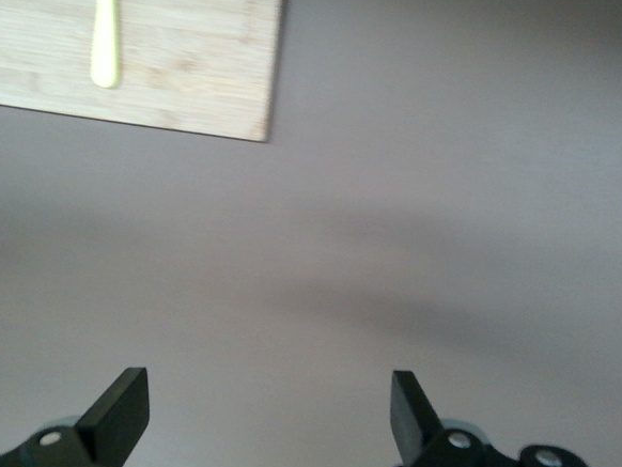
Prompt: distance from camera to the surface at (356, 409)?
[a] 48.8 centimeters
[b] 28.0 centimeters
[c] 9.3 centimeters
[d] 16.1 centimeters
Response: [a] 48.8 centimeters

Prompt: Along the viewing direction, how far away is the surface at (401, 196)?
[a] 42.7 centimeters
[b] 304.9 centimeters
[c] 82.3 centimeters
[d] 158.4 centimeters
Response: [a] 42.7 centimeters

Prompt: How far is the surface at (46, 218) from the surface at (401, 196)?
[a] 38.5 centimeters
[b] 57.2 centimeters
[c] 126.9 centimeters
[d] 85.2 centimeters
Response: [a] 38.5 centimeters

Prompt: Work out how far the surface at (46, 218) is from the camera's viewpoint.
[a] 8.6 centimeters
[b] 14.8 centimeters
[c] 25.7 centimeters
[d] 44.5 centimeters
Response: [d] 44.5 centimeters

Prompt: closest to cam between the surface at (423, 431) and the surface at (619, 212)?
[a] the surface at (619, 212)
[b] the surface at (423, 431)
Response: [b] the surface at (423, 431)

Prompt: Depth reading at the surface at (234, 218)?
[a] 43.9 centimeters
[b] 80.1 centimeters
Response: [a] 43.9 centimeters

